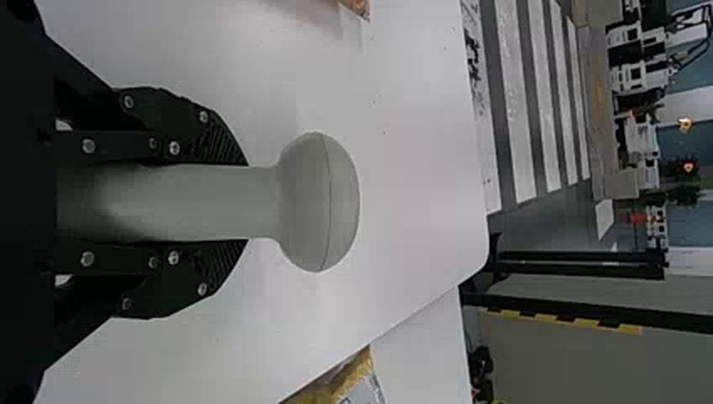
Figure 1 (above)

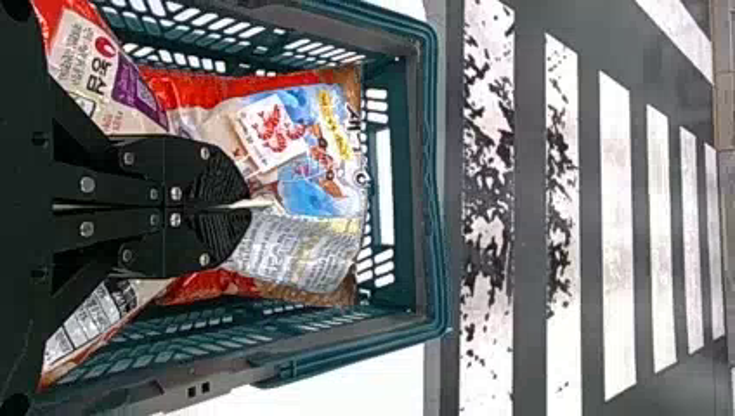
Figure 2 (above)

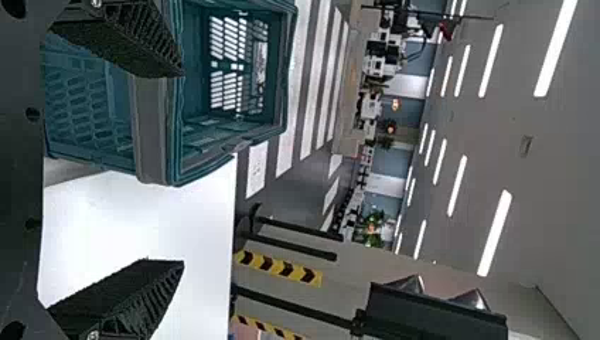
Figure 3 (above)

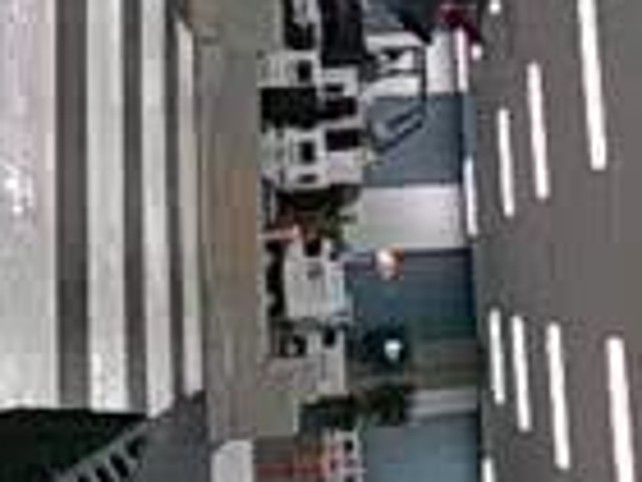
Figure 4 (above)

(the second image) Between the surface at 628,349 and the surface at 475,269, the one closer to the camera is the surface at 475,269.
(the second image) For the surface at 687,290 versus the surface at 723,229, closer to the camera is the surface at 687,290.
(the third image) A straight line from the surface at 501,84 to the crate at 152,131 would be 228 inches long.
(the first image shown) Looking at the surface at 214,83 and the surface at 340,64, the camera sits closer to the surface at 214,83.
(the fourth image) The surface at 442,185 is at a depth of 521 inches.
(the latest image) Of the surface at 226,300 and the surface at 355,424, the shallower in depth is the surface at 226,300.
